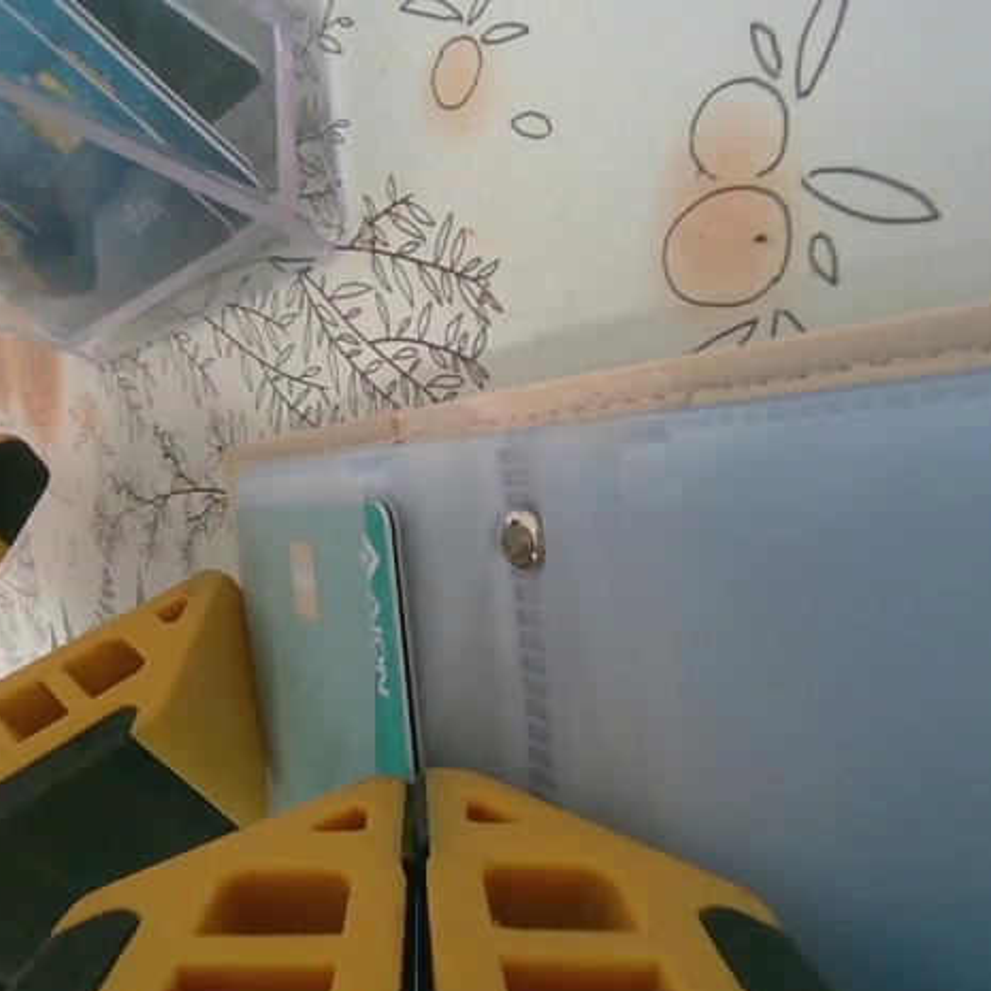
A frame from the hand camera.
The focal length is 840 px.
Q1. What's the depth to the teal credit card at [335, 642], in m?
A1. 0.12

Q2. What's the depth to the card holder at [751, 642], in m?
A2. 0.07

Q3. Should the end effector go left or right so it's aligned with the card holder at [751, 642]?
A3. right

